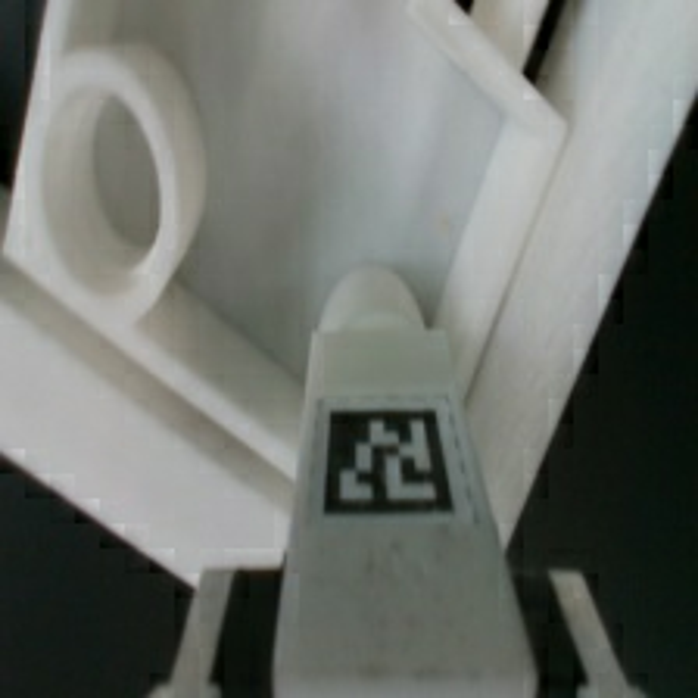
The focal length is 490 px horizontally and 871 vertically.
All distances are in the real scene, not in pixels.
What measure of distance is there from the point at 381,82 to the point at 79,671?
5.55 inches

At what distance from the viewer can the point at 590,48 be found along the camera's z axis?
104 mm

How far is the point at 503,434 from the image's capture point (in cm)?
11.8

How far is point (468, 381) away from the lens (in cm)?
11.5

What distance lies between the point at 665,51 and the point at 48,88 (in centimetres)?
12.5

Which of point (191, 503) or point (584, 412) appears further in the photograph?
point (584, 412)

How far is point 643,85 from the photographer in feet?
0.339

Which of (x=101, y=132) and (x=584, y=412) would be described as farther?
(x=584, y=412)

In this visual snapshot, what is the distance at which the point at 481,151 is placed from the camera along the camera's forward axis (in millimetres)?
128

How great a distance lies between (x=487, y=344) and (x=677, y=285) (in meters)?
0.069

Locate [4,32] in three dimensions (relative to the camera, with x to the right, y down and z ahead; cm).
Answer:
(-8.5, -4.3, 11.9)

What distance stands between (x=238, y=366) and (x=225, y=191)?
2.6 cm

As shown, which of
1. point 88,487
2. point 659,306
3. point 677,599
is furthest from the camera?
point 677,599

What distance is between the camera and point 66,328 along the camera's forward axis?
114 mm

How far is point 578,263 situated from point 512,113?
0.024 metres

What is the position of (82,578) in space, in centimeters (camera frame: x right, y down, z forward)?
(-8.4, 4.1, 15.3)

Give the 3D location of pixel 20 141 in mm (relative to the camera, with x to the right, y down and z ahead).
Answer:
(-85, -29, 125)

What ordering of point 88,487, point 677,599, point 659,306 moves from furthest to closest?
point 677,599 → point 659,306 → point 88,487

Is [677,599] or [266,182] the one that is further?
[677,599]

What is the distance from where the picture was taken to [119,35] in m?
0.118

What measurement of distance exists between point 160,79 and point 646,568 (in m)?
0.166

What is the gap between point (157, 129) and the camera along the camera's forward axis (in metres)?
0.099

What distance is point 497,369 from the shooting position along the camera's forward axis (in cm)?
11.5
